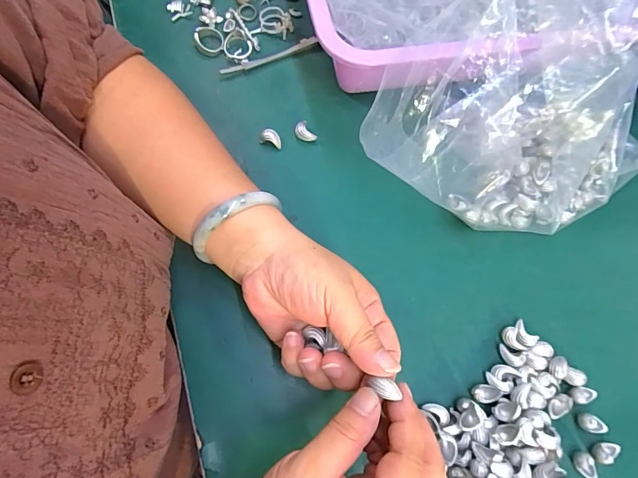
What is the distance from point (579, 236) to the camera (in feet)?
1.17

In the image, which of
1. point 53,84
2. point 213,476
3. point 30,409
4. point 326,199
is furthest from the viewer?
point 326,199

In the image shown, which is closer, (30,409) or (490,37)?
(30,409)

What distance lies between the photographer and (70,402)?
17.4 centimetres

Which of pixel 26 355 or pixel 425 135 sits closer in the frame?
pixel 26 355

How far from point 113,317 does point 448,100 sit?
26.0 cm

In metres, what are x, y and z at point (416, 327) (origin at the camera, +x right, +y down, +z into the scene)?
(0.075, 0.069, 0.320)

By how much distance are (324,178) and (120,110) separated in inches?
6.57

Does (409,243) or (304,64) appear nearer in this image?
(409,243)

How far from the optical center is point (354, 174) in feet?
1.14

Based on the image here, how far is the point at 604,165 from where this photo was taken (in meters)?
0.36

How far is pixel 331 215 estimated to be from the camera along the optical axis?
338 millimetres

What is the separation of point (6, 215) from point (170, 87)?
0.523 feet

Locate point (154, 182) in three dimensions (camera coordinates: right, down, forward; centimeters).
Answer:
(-11.1, -3.8, 26.3)

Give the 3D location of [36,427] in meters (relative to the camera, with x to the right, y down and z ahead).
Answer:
(-0.121, 0.081, 0.163)

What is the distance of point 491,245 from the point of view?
13.62 inches

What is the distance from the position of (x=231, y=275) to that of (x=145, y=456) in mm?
115

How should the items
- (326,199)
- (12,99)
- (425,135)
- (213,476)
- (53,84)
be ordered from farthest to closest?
(326,199), (425,135), (213,476), (53,84), (12,99)

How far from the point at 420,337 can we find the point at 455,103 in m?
0.18

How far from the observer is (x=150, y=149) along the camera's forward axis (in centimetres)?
25.8

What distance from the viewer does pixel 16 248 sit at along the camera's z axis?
0.16 m

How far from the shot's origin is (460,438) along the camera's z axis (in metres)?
0.29
